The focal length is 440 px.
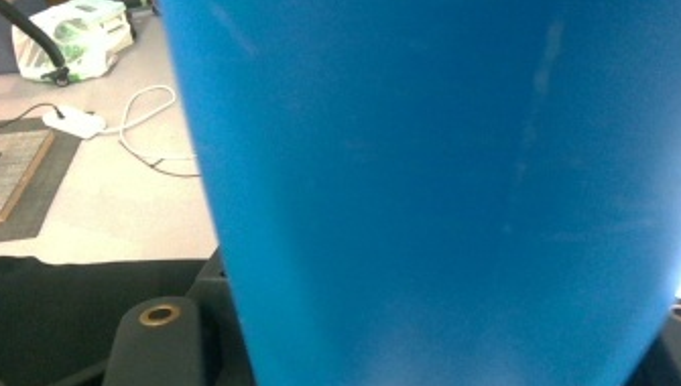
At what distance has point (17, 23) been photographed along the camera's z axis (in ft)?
7.888

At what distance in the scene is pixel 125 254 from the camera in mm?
1419

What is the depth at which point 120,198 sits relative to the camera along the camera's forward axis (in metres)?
1.651

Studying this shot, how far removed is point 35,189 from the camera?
1762mm

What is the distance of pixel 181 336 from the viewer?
0.233ft

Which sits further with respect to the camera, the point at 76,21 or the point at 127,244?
the point at 76,21

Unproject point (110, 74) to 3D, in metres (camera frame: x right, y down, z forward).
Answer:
(-1.298, -0.672, 2.554)

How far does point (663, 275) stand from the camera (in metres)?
0.051

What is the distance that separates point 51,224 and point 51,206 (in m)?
0.115

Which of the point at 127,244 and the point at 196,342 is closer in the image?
the point at 196,342

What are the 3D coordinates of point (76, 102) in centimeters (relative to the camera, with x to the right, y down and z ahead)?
(-136.0, -46.5, 232.3)

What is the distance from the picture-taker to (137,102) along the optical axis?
223.6cm

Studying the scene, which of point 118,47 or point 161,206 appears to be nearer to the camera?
point 161,206

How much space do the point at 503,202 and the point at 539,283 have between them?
0.013 m

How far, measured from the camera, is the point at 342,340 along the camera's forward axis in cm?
5.6

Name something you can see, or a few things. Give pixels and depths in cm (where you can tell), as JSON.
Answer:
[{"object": "floor", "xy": [127, 200], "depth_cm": 163.2}, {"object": "white cable", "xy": [151, 114]}, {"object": "bottle", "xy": [452, 187], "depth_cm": 4.2}]

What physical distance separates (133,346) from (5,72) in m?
3.448

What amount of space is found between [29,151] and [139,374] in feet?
7.603
